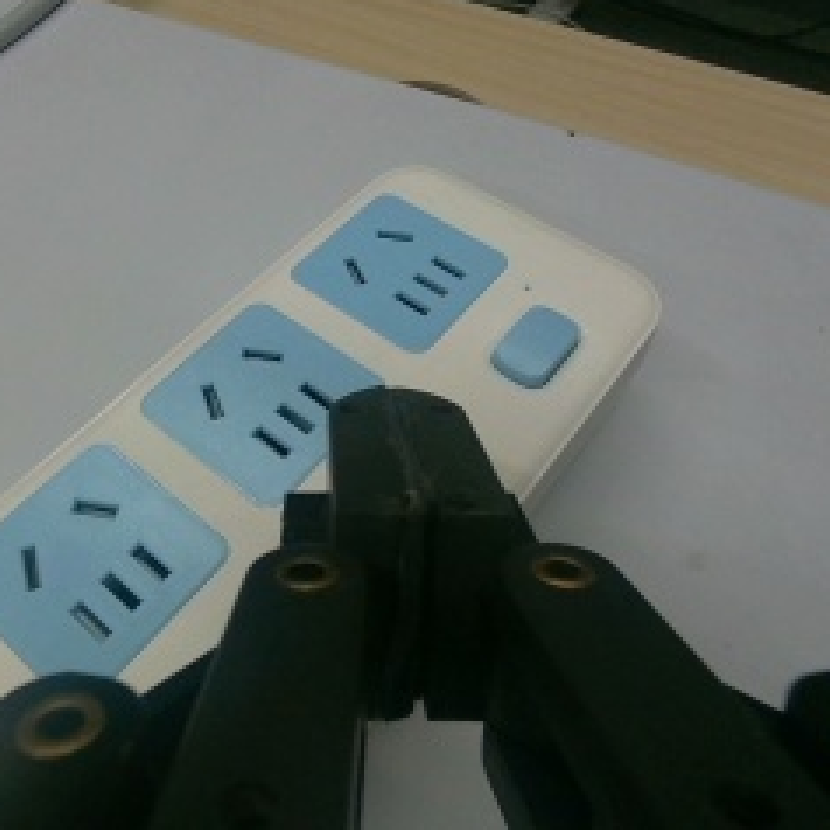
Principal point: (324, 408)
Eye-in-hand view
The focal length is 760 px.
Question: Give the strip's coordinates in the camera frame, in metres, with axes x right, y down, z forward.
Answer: [-0.028, 0.010, 0.134]

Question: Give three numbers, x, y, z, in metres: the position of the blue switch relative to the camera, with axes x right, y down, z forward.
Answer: [0.041, -0.013, 0.146]

